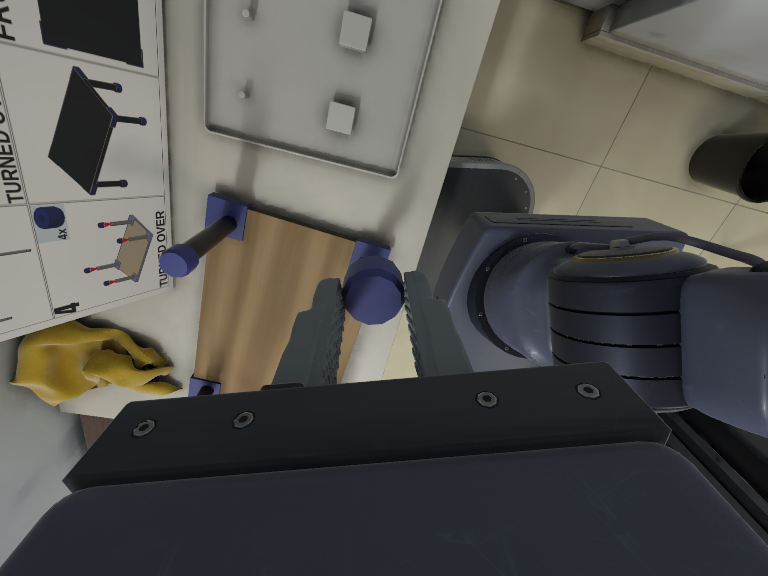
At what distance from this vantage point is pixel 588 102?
1.140m

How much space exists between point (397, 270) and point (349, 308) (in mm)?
30

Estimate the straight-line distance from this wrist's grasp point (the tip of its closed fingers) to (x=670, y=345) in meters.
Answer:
0.207

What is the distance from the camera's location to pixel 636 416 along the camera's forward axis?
0.205 feet

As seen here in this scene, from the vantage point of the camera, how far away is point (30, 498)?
0.589 m

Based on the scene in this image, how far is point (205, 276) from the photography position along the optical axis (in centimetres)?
48.4

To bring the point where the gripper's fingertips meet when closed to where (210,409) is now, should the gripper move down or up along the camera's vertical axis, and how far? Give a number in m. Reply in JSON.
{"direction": "down", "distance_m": 0.024}

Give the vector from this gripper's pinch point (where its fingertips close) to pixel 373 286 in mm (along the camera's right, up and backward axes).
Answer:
(0, 3, 13)

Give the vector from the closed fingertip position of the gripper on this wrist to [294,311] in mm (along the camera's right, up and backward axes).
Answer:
(-132, -34, -351)

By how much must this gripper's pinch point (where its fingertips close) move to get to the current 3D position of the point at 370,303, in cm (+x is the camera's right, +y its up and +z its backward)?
(-0.1, -0.5, 0.9)

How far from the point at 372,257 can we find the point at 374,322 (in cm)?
3.1

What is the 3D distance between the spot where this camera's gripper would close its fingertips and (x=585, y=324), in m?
0.177

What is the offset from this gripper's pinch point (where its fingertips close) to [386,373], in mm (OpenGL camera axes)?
(17, -419, -1491)

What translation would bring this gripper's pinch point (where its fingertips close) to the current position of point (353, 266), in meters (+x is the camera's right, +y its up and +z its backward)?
(-0.010, 0.013, 0.002)

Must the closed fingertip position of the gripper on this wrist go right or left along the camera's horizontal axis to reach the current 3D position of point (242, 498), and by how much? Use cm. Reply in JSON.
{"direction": "left", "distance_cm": 1.8}

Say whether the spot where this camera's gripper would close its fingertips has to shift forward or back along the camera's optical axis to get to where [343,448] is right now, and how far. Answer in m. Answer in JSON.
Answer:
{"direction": "back", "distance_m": 0.102}

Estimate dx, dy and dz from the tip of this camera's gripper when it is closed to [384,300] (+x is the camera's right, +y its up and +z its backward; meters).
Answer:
(0.005, -0.003, 0.010)

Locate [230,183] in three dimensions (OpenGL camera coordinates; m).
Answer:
(-0.202, 0.138, -0.442)

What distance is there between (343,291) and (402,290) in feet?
0.089

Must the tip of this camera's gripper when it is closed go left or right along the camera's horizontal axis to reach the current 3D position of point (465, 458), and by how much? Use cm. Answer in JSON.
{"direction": "right", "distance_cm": 1.9}
